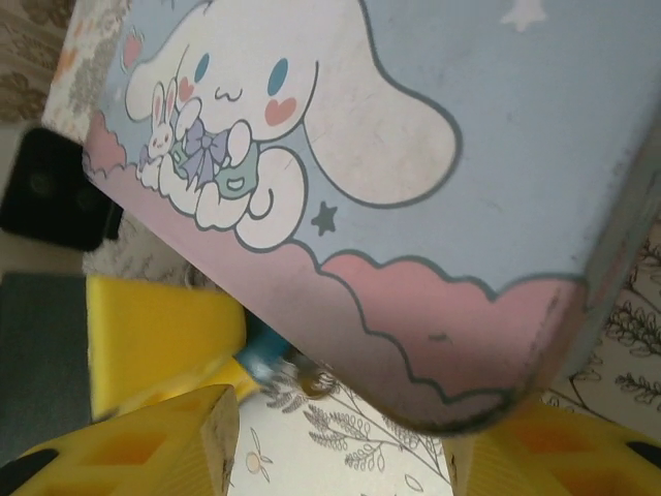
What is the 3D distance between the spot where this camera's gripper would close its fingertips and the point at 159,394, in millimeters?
45

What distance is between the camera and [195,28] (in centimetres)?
11.2

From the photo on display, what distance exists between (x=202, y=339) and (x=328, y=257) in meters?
0.06

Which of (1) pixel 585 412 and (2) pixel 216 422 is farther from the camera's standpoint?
(1) pixel 585 412

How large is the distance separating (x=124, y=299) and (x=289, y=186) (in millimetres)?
56

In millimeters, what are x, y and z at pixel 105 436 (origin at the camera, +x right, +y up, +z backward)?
(-39, -32, -68)

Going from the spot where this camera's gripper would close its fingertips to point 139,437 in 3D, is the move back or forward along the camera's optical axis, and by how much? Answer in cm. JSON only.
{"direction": "back", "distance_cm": 2.3}

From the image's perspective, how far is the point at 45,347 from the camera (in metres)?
0.10

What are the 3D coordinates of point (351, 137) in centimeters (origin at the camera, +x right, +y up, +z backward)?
(0.3, 1.8, -6.7)

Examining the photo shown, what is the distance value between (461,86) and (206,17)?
0.09m

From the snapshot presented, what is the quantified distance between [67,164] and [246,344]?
0.10m

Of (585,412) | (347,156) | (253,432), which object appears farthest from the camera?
(253,432)

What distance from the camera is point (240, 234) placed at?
81 mm

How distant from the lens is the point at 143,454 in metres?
0.07

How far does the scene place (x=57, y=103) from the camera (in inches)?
18.58

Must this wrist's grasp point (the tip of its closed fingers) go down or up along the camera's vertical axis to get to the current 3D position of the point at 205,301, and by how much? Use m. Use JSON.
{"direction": "up", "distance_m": 0.021}

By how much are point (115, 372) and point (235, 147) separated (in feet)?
0.19

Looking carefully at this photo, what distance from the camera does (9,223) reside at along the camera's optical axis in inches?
5.36

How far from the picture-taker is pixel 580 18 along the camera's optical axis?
0.05 metres

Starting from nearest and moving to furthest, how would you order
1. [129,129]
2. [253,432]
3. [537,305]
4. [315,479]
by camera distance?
[537,305]
[129,129]
[315,479]
[253,432]

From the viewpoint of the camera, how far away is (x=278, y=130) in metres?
0.08

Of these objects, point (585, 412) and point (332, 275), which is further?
point (585, 412)

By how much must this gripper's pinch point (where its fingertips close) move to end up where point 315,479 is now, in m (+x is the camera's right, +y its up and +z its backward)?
(-0.008, -0.051, -0.056)

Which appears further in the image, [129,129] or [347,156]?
[129,129]

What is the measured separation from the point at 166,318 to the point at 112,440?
0.04m

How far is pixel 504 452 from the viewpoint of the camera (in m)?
0.06

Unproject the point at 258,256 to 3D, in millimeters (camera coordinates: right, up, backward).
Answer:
(-14, -2, -76)
